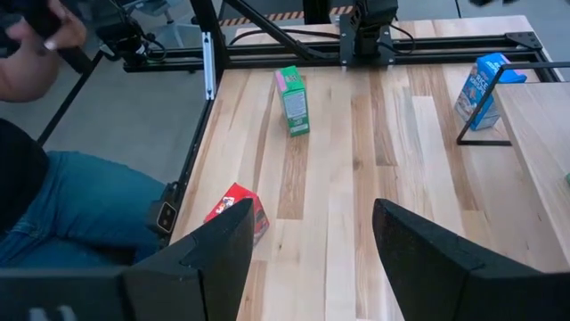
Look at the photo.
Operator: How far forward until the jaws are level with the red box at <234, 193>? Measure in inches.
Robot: 10.7
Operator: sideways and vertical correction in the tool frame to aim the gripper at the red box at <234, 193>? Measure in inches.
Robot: left by 3.4 / down by 5.0
